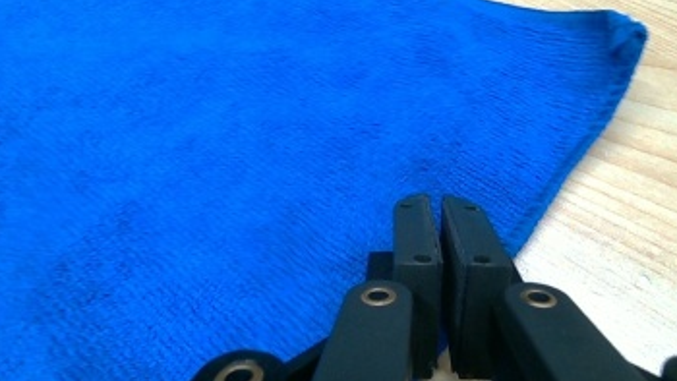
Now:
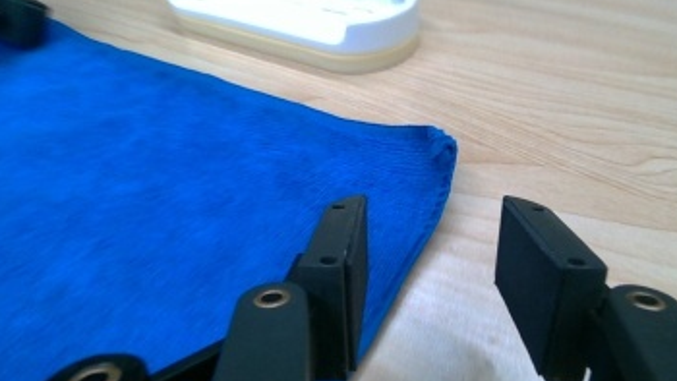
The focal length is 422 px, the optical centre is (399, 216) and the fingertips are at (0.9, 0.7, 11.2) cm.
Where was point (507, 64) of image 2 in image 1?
out of view
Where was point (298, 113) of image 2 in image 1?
out of view
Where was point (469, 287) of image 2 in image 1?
[627, 196]
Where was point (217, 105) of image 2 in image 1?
out of view
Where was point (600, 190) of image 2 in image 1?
out of view
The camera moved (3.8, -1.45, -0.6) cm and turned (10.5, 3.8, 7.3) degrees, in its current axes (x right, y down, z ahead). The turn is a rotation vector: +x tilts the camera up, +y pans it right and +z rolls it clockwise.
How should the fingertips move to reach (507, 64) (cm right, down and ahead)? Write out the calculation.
Match in image 1: out of view, so can't triangulate
Estimated depth ≈ 21.8 cm
Right of the camera = (x − centre x) × depth ÷ focal length = (507 − 399) × 21.8 ÷ 422 = 5.6 cm
Down from the camera = (y − centre y) × depth ÷ focal length = (64 − 216) × 21.8 ÷ 422 = -7.9 cm
Offset = (right, down, depth) − fingertips = (5.6, -7.9, 21.8) − (0.9, 0.7, 11.2) = (4.7, -8.6, 10.6) cm
Between the fingers? no
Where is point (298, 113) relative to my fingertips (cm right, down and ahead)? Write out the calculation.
Match in image 1: out of view, so can't triangulate
Estimated depth ≈ 19.5 cm
Right of the camera = (x − centre x) × depth ÷ focal length = (298 − 399) × 19.5 ÷ 422 = -4.7 cm
Down from the camera = (y − centre y) × depth ÷ focal length = (113 − 216) × 19.5 ÷ 422 = -4.8 cm
Offset = (right, down, depth) − fingertips = (-4.7, -4.8, 19.5) − (0.9, 0.7, 11.2) = (-5.6, -5.5, 8.3) cm
Between the fingers? no
